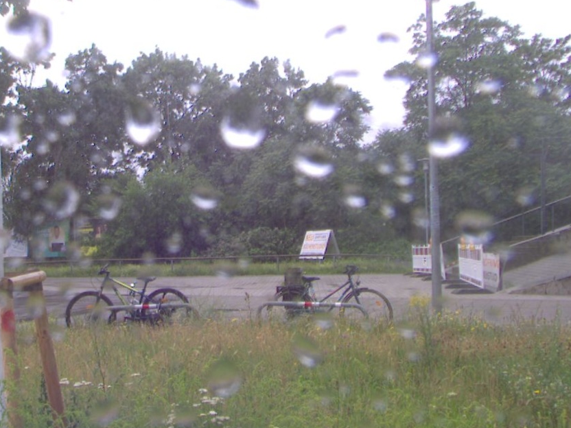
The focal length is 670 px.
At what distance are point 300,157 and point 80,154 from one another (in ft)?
53.7

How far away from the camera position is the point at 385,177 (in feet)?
147

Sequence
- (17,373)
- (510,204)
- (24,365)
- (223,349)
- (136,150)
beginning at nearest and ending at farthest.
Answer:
(17,373)
(24,365)
(223,349)
(510,204)
(136,150)

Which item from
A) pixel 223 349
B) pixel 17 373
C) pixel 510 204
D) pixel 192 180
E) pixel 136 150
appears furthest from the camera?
pixel 136 150

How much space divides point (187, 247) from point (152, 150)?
24.1 meters

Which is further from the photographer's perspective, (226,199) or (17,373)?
(226,199)

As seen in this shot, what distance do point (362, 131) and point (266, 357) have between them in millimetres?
40271

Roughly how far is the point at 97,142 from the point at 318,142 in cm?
1840

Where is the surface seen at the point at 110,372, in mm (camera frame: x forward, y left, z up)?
(5900, 1594, -1380)

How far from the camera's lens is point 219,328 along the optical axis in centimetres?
824

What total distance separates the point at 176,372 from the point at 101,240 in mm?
37601

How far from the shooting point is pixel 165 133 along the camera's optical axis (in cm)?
6567

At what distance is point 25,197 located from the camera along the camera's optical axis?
47.0m

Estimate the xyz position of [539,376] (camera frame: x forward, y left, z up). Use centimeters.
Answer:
(524, -182, -116)

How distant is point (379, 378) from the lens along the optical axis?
619 cm

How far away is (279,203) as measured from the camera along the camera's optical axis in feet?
138

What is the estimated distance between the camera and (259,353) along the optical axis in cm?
683

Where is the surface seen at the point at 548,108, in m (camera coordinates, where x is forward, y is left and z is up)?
(44.09, -15.38, 5.99)

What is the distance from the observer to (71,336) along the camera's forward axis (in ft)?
27.5

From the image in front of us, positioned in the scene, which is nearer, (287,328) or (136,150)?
(287,328)

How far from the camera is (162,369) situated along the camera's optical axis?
5932 mm

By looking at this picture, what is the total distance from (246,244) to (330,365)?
34509 millimetres

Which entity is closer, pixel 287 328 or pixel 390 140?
pixel 287 328
